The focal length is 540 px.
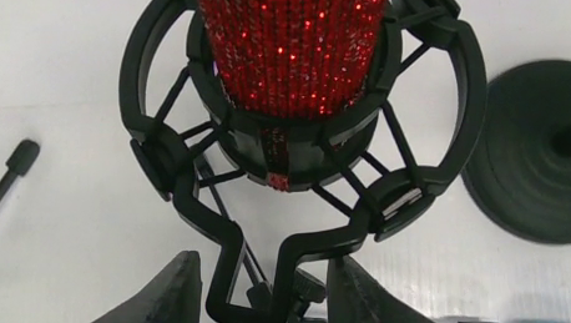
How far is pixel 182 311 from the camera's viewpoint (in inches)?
4.25

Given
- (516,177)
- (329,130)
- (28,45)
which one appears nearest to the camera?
(329,130)

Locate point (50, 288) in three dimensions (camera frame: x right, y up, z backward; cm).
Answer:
(-14.0, -7.6, -31.0)

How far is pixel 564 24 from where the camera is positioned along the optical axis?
0.341 m

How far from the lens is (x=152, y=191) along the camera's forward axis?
322 mm

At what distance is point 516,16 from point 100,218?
0.284m

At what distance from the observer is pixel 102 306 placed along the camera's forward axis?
308mm

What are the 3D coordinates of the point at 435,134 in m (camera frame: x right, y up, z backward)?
(0.090, 0.016, -0.327)

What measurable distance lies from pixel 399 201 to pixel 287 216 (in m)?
0.183

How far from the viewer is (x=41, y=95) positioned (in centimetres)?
33.6

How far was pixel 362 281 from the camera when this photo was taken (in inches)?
4.56

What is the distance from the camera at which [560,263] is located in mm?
309

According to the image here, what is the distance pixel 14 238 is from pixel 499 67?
1.024ft

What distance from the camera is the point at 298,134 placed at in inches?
5.11

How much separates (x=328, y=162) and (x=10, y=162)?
0.799 ft

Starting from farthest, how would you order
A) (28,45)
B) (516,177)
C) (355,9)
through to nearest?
1. (28,45)
2. (516,177)
3. (355,9)

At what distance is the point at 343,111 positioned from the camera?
132mm

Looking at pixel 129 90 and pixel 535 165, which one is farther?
pixel 535 165

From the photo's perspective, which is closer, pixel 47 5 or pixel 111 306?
pixel 111 306

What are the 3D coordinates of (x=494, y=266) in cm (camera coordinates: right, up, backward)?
(12.0, -6.1, -30.9)

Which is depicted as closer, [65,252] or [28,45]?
[65,252]

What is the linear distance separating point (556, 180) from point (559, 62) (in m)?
0.072
